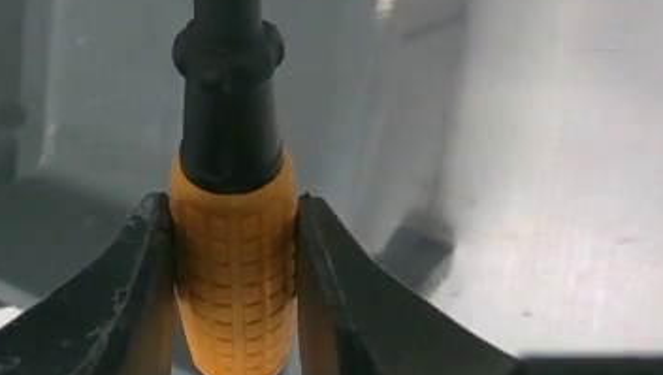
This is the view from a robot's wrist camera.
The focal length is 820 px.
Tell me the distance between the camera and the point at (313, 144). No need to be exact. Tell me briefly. Close to 44 centimetres.
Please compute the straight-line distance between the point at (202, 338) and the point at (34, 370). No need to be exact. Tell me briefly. I get 8 centimetres.
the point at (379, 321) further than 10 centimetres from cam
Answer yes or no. no
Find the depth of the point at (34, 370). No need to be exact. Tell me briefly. About 7 centimetres from the camera.
